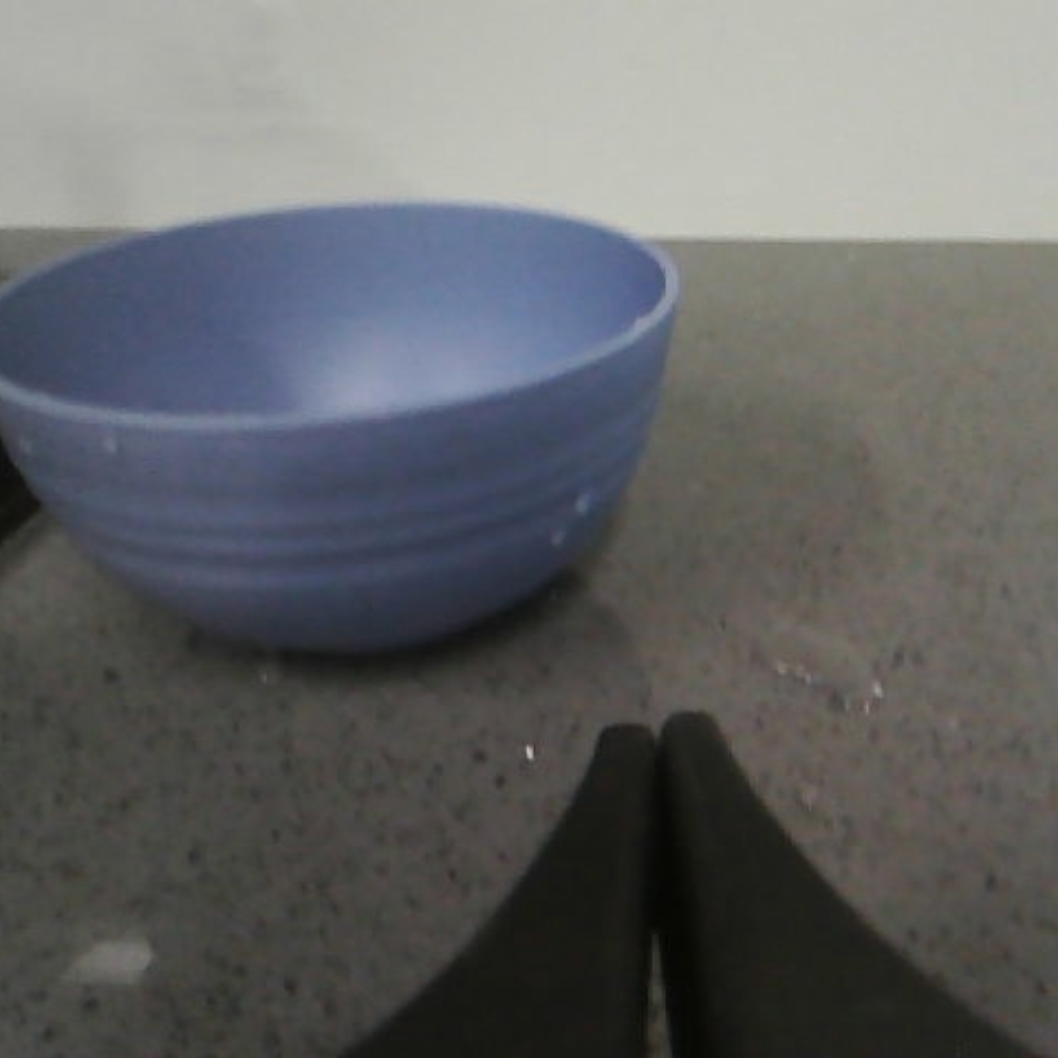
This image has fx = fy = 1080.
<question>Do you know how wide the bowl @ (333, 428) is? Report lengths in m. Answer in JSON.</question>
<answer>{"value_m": 0.120}</answer>
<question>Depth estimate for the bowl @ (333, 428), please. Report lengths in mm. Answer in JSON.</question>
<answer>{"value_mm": 173}</answer>
